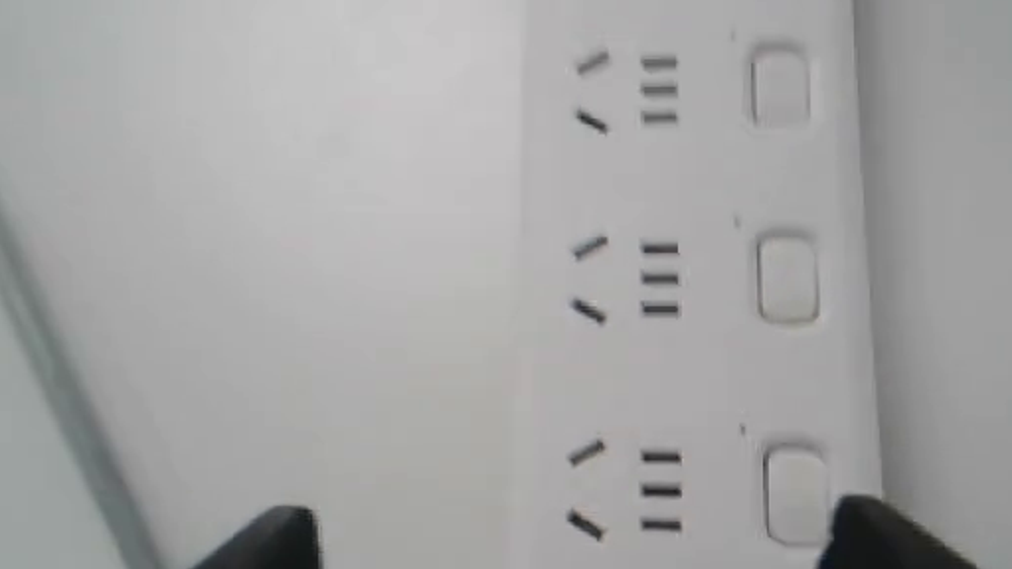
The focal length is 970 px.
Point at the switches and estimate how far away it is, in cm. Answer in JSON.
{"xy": [789, 277], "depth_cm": 18.0}
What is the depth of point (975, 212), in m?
0.22
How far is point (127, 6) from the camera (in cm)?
25.7
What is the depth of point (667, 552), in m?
0.17
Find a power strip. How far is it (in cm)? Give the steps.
Position in the image: (694, 396)
Endpoints: (524, 349), (872, 360)
Span in pixels = sqrt((872 - 524)**2 + (360 - 349)**2) = 348 px
Actual span ~ 6.4 cm
Depth = focal length * actual span / span in pixels = 970 * 6.4 / 348 = 17.8 cm
